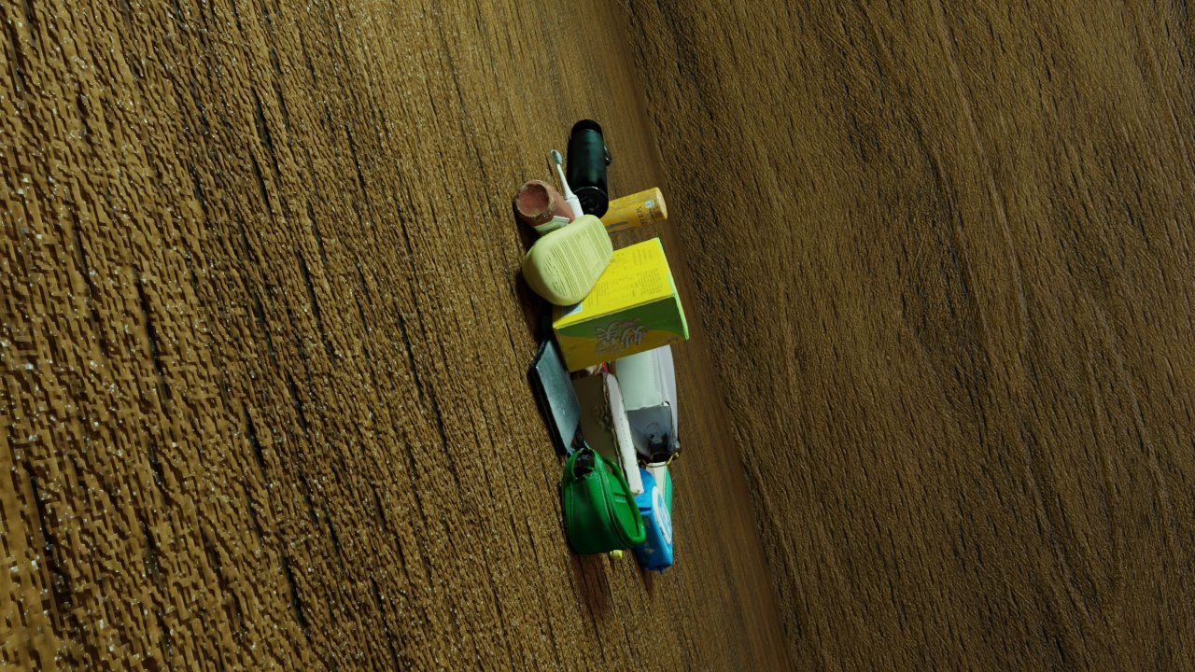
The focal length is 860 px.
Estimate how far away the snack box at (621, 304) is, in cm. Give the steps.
Edges: (552, 326), (676, 289)
Actual size across the view ~ 17.0 cm
Apparent size = sqrt((676 - 552)**2 + (326 - 289)**2) = 129 px
Depth = focal length * actual size / apparent size = 860 * 17.0 / 129 = 113.3 cm
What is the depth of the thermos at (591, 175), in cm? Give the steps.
Edges: (591, 120), (585, 213)
Actual size across the view ~ 16.4 cm
Apparent size = sqrt((591 - 585)**2 + (213 - 120)**2) = 93 px
Depth = focal length * actual size / apparent size = 860 * 16.4 / 93 = 151.7 cm
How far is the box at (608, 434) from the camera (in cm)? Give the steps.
Edges: (604, 372), (634, 494)
Actual size across the view ~ 16.6 cm
Apparent size = sqrt((634 - 604)**2 + (494 - 372)**2) = 126 px
Depth = focal length * actual size / apparent size = 860 * 16.6 / 126 = 113.3 cm
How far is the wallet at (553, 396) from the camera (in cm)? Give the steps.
Edges: (538, 348), (572, 448)
Actual size across the view ~ 12.7 cm
Apparent size = sqrt((572 - 538)**2 + (448 - 348)**2) = 106 px
Depth = focal length * actual size / apparent size = 860 * 12.7 / 106 = 103.0 cm
